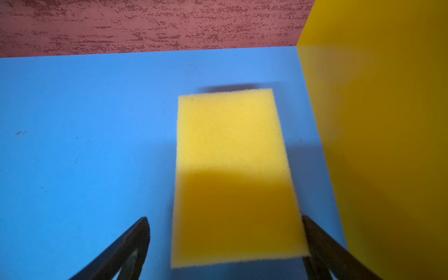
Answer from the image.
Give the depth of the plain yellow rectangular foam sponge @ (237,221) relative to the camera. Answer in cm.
8.5 cm.
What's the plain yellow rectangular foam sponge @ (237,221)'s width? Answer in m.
0.069 m.
